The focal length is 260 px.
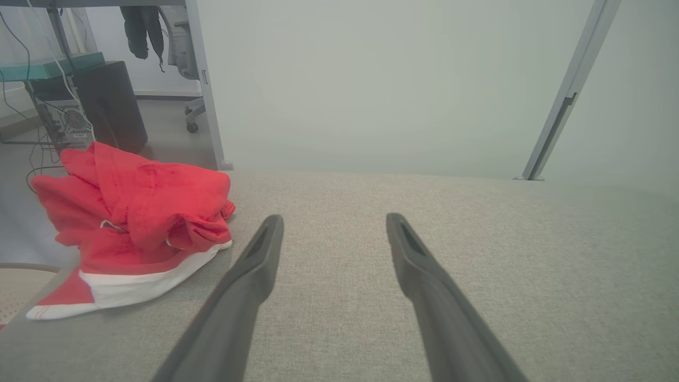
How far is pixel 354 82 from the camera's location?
0.702 metres

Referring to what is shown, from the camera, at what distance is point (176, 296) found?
25.6cm

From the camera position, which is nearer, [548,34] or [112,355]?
[112,355]

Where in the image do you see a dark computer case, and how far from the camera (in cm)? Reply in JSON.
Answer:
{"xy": [106, 106], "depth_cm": 119.9}

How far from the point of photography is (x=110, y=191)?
24.1cm

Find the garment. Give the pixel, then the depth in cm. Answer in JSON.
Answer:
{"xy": [133, 223], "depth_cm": 21.4}

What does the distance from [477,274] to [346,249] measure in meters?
0.149

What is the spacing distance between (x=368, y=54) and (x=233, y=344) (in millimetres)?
741

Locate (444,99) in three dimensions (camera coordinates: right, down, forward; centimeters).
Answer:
(29.5, -29.2, 72.1)

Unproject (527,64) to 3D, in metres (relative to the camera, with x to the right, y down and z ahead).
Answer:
(0.500, -0.370, 0.668)

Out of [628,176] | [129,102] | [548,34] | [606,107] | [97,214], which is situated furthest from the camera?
[129,102]

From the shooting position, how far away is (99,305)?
0.732 ft

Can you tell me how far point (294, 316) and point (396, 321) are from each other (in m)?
0.094

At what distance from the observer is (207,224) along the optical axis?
0.211m

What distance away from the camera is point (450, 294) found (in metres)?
0.068

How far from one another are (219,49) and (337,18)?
0.313 meters

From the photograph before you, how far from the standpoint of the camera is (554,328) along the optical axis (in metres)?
0.239

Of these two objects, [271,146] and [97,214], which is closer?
[97,214]

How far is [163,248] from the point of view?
245mm
